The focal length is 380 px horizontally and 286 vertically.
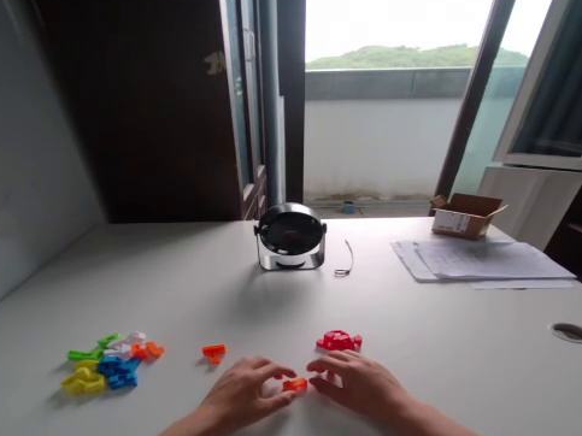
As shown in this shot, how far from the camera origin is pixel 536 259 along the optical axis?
899mm

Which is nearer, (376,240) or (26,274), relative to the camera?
(26,274)

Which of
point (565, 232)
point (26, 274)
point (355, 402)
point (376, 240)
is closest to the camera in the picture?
point (355, 402)

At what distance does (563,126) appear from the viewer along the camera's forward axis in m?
2.005

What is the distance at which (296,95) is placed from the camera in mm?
2034

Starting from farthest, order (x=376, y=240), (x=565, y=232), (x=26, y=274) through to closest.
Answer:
(x=565, y=232) → (x=376, y=240) → (x=26, y=274)

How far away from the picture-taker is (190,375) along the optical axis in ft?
1.621

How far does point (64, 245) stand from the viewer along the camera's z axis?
38.42 inches

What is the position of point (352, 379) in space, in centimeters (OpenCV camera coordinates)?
(7.8, 25.9, 41.3)

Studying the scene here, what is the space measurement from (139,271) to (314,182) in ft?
8.583

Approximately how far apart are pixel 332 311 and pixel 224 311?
8.15 inches

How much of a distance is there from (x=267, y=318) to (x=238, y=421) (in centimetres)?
30.2

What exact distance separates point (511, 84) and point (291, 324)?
2.010 metres

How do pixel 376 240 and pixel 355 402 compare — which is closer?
pixel 355 402

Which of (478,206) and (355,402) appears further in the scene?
(478,206)

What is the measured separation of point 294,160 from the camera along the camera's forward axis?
2.102 meters

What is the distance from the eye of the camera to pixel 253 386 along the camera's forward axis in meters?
0.402

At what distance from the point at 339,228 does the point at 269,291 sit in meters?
0.442

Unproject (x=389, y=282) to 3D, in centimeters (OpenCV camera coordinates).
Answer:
(20.8, 17.7, 78.0)

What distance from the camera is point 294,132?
6.998ft

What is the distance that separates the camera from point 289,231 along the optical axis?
2.605 ft

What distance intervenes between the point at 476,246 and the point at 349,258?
0.330 meters

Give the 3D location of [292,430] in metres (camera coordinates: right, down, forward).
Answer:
(0.002, 0.329, 0.377)
